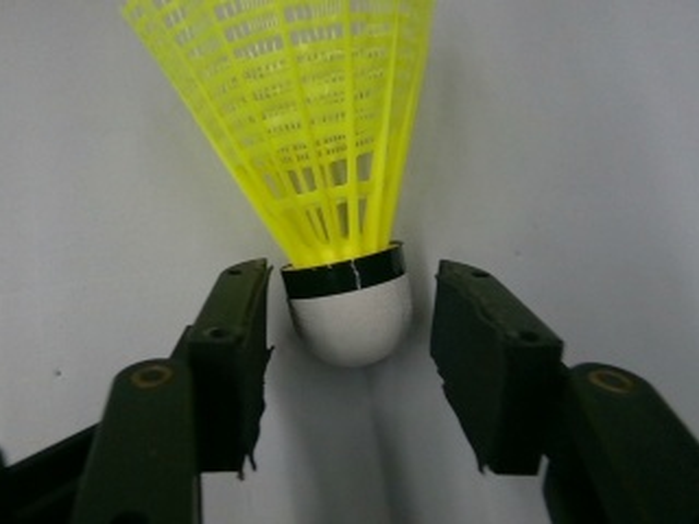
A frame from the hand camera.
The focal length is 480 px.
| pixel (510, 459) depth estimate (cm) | 7.2 |
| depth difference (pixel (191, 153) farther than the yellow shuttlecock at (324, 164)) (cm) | 4.2 |
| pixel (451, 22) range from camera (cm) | 13.6 |
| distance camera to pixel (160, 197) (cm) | 12.0 |
